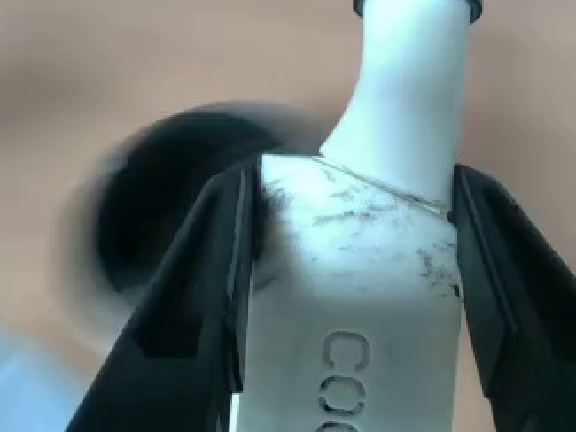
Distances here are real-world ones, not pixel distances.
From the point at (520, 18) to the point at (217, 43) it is 36.4 cm.
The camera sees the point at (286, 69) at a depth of 68.2 cm.
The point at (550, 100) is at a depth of 57.1 cm.
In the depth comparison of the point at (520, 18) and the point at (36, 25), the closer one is the point at (520, 18).
